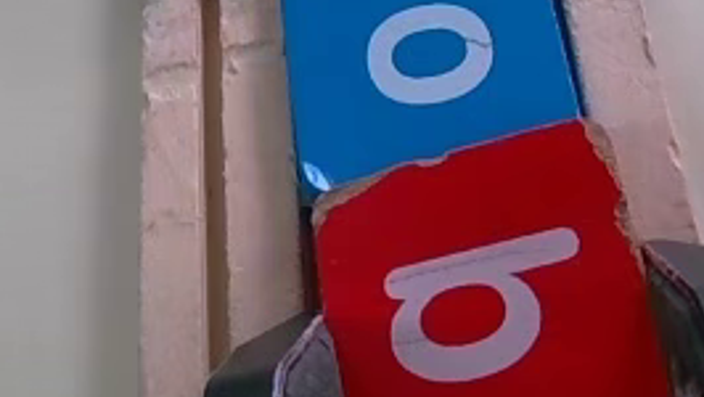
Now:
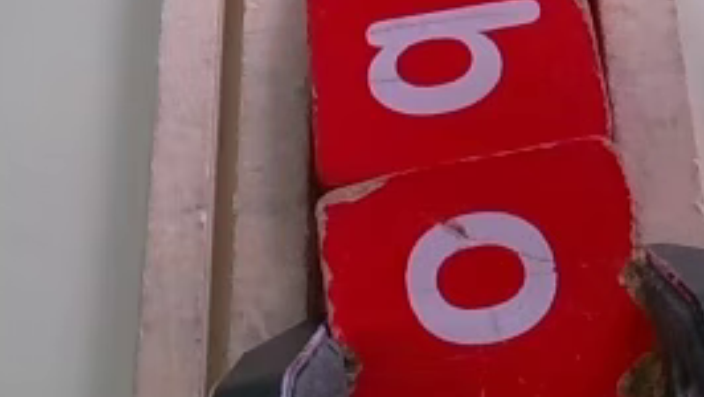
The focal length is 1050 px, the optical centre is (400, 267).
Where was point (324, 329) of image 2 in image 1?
on the gripper
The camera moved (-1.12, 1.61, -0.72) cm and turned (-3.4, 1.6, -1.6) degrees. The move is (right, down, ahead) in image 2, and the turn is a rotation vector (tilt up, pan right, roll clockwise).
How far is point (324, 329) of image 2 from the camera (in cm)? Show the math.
Match in image 1: it moves with the camera, so can't triangulate
Depth ~ 9.7 cm
